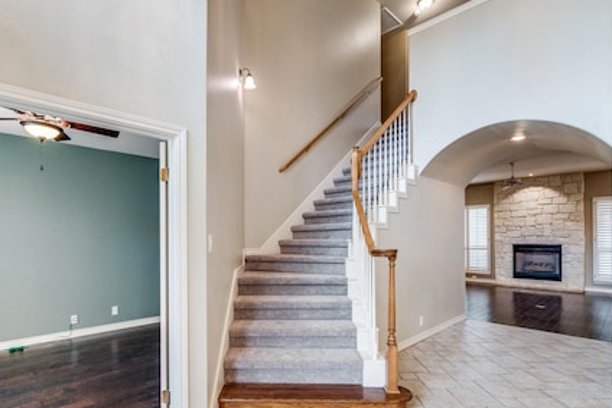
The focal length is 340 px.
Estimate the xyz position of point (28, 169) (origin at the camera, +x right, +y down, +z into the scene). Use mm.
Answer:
(-3604, -427, 4145)

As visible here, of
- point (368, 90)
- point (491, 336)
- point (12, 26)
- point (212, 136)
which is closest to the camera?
point (12, 26)

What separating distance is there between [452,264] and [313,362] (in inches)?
134

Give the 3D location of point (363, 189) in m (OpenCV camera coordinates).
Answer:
(0.74, -0.16, 4.71)

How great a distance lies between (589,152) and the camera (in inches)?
176

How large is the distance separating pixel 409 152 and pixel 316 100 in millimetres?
1614

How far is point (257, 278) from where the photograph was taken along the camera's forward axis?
338cm

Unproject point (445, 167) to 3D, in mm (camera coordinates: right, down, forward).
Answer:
(1883, -451, 4914)

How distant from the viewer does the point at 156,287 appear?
5.22 meters

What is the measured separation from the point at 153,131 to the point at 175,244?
709mm

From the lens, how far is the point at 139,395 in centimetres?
272

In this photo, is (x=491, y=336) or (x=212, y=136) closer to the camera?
(x=212, y=136)

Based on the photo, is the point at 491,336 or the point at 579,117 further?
the point at 491,336

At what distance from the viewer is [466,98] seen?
14.1 ft

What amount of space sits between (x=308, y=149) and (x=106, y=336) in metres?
3.92

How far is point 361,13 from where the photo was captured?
6387 mm

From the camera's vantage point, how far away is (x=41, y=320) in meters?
4.00

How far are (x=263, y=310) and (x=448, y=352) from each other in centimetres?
237

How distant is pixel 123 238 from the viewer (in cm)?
496

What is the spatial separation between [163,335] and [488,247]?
999 centimetres

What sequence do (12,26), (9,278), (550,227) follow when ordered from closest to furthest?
(12,26), (9,278), (550,227)

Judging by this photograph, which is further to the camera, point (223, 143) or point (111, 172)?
point (111, 172)

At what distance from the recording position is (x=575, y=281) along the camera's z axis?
8.57 metres
